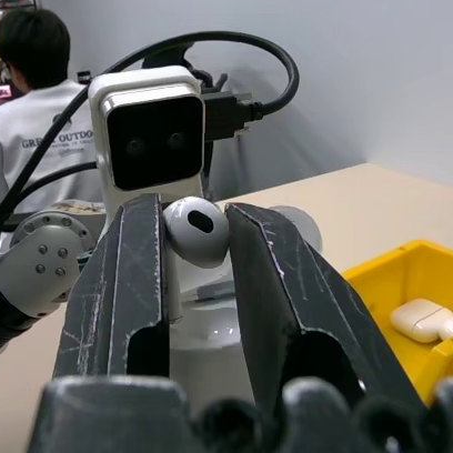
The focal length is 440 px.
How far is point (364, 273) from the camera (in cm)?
38.4
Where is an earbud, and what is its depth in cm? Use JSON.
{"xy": [197, 225], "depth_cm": 9.7}
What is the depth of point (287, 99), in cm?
20.9
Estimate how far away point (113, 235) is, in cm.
7.6
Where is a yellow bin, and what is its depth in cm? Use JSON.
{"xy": [421, 269], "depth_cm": 41.8}
